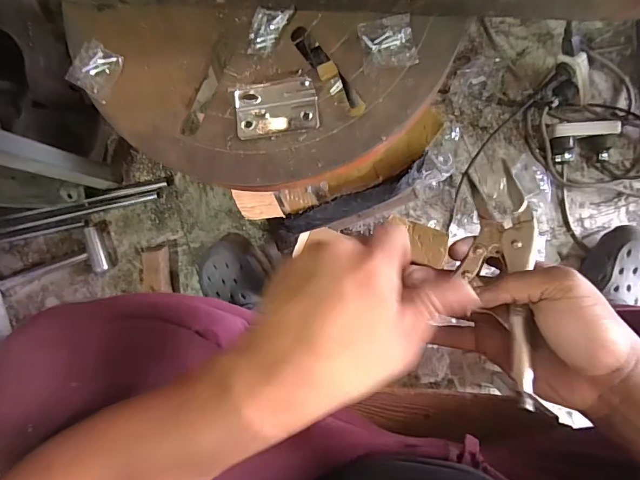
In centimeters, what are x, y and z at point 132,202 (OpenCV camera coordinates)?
(-40.7, -8.0, 88.7)

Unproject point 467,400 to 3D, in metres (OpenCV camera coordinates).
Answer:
(0.197, 0.215, 0.547)

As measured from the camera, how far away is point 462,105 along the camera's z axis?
796 millimetres

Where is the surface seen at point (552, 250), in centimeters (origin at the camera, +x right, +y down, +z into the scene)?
(43.7, 1.9, 76.9)

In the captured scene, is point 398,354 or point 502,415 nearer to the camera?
point 398,354

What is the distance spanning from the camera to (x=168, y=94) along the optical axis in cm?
30.9

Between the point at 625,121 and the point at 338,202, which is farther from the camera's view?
the point at 625,121

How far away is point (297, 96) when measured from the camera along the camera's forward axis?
0.962ft

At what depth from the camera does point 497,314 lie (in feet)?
1.06

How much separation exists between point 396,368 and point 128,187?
804 mm

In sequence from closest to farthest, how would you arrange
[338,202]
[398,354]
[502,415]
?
[398,354]
[502,415]
[338,202]

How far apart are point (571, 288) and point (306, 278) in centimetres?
18.0

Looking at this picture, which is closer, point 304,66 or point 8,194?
point 304,66

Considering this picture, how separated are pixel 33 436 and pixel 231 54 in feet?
1.06

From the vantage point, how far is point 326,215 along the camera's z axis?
644mm

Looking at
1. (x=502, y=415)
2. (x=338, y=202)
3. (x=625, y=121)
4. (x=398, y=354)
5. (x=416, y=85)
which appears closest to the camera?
(x=398, y=354)

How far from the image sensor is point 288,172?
297 mm

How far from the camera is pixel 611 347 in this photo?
0.878 feet

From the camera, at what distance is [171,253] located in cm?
85.5

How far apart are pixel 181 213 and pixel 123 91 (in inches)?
22.67

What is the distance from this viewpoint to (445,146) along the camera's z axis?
0.81 m

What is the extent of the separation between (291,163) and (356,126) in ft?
0.17
